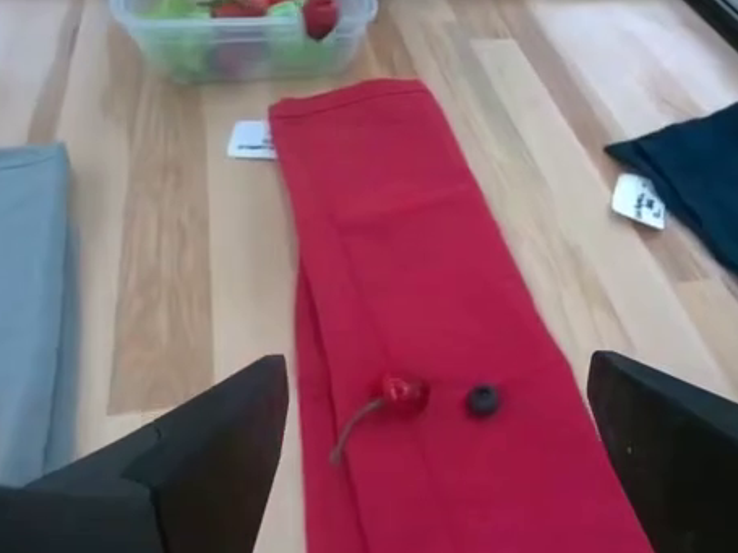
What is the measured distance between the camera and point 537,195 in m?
0.343

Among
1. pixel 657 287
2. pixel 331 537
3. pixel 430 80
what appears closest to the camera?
pixel 331 537

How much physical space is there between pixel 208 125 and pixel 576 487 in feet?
0.997

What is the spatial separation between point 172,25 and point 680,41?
0.457 metres

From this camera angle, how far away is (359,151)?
33.4cm

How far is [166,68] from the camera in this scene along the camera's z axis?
1.183 feet

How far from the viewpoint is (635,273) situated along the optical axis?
311 millimetres

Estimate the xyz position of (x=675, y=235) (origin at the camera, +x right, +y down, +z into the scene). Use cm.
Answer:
(20.0, -2.6, 33.3)

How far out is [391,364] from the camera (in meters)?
0.251

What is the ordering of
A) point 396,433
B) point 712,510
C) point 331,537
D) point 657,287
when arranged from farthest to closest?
point 657,287
point 396,433
point 331,537
point 712,510

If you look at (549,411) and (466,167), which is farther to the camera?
(466,167)

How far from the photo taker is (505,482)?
0.224 metres

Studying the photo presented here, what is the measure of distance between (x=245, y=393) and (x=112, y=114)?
0.329 meters

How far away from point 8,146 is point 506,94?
1.122 feet

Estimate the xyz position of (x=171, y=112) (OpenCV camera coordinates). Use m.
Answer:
(-0.132, -0.110, 0.357)

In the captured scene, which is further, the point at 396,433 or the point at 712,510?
the point at 396,433

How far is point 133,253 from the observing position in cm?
28.6

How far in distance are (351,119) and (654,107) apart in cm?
25.6

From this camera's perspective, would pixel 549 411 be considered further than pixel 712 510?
Yes

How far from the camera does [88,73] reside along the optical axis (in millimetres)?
373

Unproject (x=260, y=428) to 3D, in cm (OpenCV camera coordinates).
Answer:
(-1.8, 2.6, 8.8)

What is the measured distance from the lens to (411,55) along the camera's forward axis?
427 mm

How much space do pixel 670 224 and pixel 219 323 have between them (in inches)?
11.39
